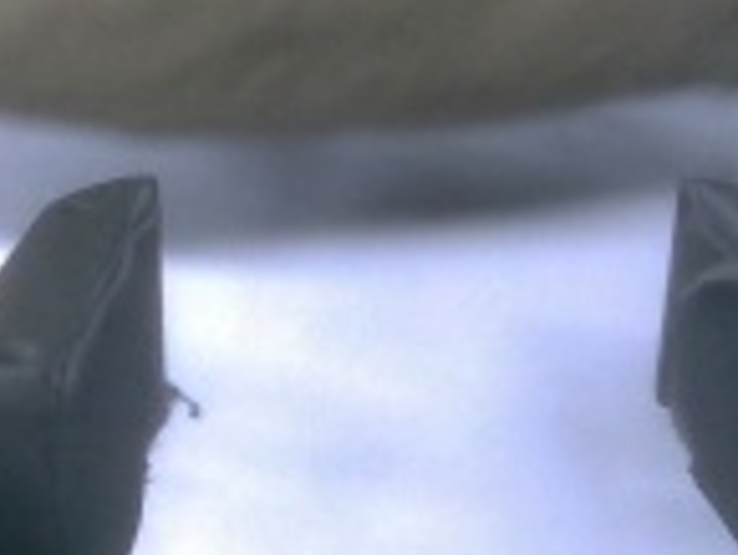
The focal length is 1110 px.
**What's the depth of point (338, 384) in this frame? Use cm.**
Looks like 13.8 centimetres.

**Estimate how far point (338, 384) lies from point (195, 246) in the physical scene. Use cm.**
Best guess: 2.5 centimetres.

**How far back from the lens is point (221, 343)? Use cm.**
13.9 centimetres or so.

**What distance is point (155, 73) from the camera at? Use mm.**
It's 117 millimetres away.

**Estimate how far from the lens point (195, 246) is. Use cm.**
It's 14.1 centimetres away.

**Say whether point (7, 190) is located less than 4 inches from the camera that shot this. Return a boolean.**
false

